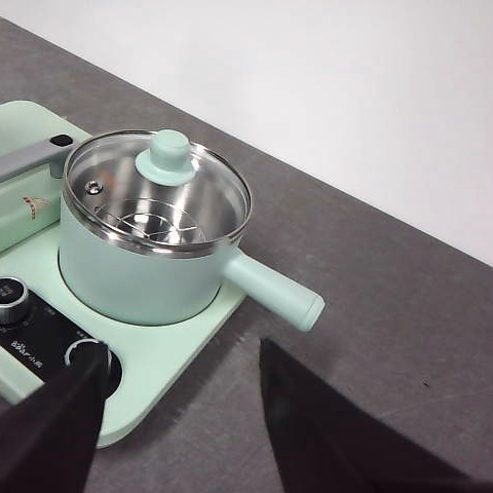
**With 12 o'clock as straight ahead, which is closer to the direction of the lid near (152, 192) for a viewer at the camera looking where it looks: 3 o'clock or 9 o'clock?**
9 o'clock.

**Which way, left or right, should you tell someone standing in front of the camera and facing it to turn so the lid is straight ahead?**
Right.

